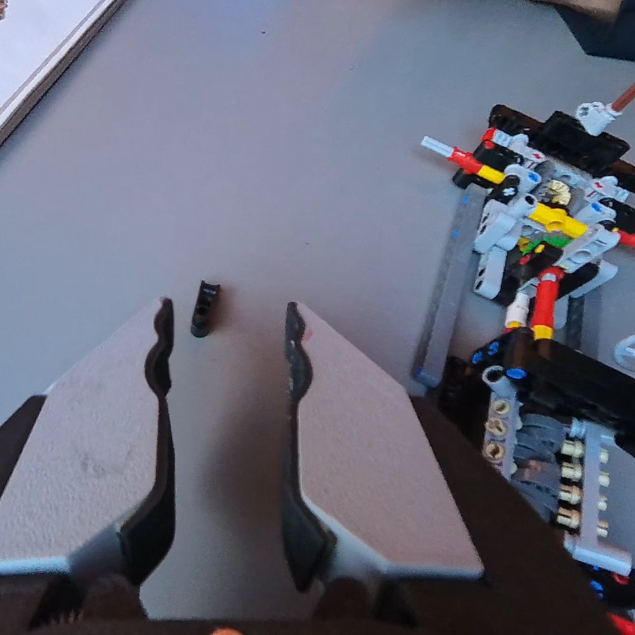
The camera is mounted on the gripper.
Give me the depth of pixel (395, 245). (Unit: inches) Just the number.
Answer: 9
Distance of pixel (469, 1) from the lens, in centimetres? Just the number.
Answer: 36
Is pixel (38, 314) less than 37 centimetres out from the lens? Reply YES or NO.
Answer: YES.
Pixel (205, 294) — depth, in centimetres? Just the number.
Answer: 18
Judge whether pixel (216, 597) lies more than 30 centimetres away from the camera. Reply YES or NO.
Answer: NO.
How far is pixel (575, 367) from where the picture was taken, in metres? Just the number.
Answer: 0.16
